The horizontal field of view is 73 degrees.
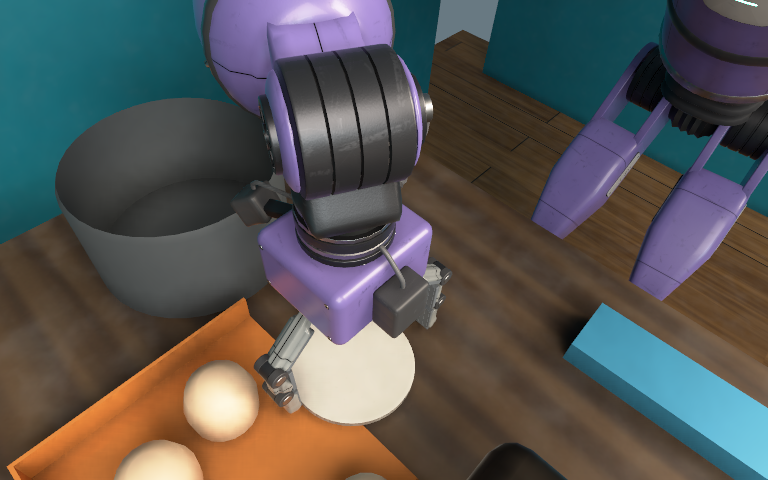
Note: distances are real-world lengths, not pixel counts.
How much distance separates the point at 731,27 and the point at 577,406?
19.41 inches

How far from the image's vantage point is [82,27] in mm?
813

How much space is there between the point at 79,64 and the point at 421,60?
987 mm

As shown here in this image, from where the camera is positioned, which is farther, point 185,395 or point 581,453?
point 581,453

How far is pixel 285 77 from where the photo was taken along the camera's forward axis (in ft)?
0.758

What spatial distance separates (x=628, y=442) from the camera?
42.4 cm

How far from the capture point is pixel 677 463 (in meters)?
0.415

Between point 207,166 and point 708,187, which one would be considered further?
point 708,187

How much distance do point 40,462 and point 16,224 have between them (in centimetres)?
69.1

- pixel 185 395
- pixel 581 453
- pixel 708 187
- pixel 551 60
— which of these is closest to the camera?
pixel 185 395

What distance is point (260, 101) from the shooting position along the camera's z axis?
244 millimetres

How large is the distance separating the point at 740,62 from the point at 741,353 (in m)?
0.384

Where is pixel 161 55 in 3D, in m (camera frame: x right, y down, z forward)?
(-0.403, -0.334, 0.937)

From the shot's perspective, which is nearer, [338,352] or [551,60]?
[338,352]

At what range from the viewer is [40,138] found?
859mm

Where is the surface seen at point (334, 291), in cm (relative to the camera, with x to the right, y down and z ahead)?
(-2.9, 3.0, 30.0)

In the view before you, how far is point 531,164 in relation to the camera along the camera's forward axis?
1.921m

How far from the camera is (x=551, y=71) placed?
6.823ft

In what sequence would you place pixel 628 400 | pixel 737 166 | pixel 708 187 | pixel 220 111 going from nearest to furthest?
1. pixel 628 400
2. pixel 220 111
3. pixel 708 187
4. pixel 737 166

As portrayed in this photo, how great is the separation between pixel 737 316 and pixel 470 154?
3.252 feet

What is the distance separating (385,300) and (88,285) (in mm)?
334

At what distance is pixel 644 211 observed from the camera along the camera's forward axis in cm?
179.1

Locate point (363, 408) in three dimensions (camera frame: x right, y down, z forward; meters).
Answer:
(-0.017, 0.137, 0.421)
